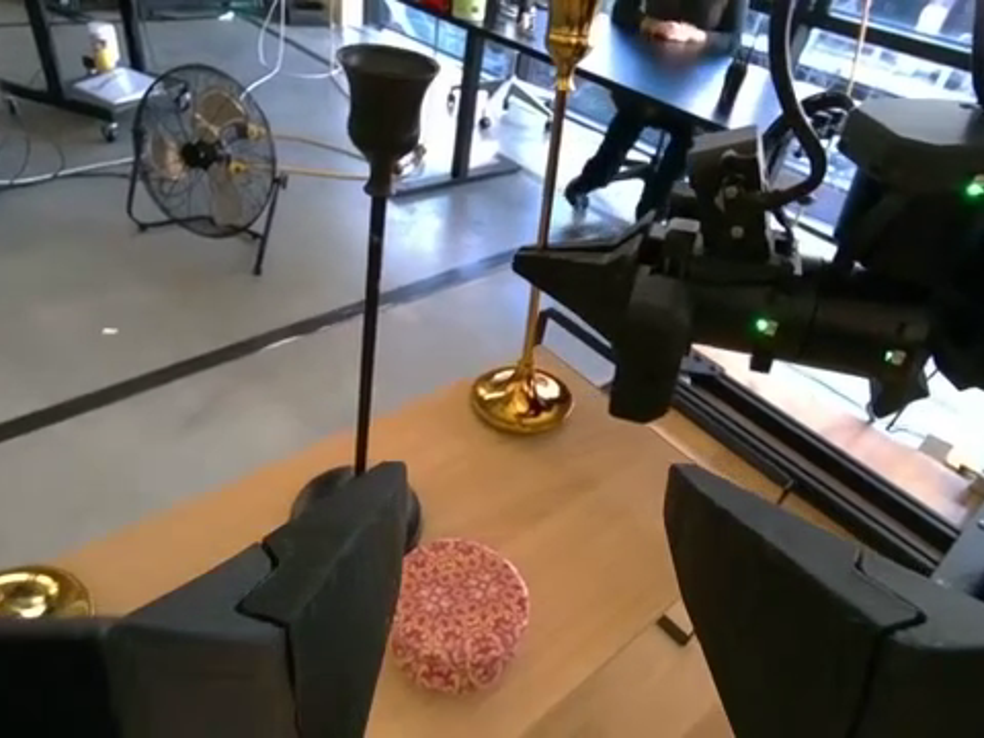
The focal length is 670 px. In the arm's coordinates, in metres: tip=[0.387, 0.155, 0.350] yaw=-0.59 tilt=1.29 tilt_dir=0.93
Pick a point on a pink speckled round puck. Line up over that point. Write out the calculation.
Pink speckled round puck: at (462, 611)
Spot straight below the gripper: below the image
Gap right in the image ≈ 0.012 m
Gap up in the image ≈ 0.086 m
Image right, in the arm's axes = (cos(yaw), sin(yaw)) = (cos(-0.59), sin(-0.59)) = (0.831, -0.556)
Image up, in the arm's axes = (-sin(yaw), cos(yaw)) = (0.556, 0.831)
Move = gap right × image right + gap up × image up = 0.012 × (0.831, -0.556) + 0.086 × (0.556, 0.831) = (0.058, 0.065) m
New position = tip + move = (0.387, 0.155) + (0.058, 0.065) = (0.445, 0.220) m
Length of the move = √(0.058² + 0.065²) = 0.087 m
Lined up before the move (within 0.02 m)? 0.087 ≥ 0.02, so no
